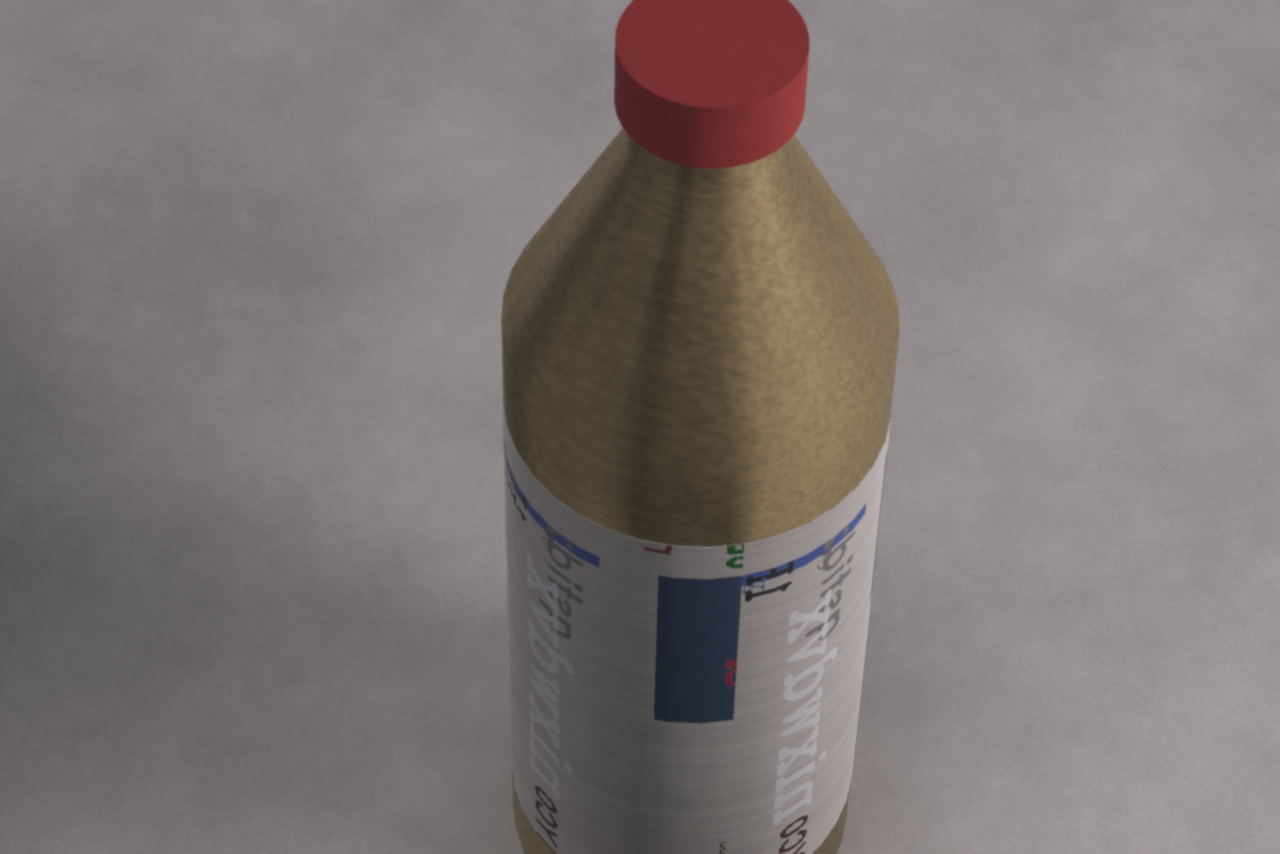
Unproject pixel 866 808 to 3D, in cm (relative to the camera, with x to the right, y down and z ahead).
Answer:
(4.5, 7.6, 68.2)

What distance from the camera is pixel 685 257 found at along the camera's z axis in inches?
21.14

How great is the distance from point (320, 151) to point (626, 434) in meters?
0.27

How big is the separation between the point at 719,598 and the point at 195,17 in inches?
12.05

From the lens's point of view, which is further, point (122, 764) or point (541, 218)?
point (541, 218)

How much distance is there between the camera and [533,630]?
61.0 centimetres

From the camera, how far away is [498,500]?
0.73 meters

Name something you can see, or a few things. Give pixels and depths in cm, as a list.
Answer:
- bottle (694, 461): 55.1 cm

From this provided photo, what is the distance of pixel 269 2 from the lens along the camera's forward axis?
2.728 feet

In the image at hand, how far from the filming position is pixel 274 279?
2.534 ft

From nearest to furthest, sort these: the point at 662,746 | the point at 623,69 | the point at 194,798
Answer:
the point at 623,69 → the point at 662,746 → the point at 194,798

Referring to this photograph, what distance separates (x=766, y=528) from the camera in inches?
22.28

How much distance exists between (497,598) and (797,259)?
191 mm

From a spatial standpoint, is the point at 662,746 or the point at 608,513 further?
the point at 662,746

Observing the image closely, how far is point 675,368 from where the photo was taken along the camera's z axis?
0.54m

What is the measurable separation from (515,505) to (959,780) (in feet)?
0.46

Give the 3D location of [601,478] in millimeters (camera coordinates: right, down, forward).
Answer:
(-6, 8, 560)

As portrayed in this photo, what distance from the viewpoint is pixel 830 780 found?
644 mm
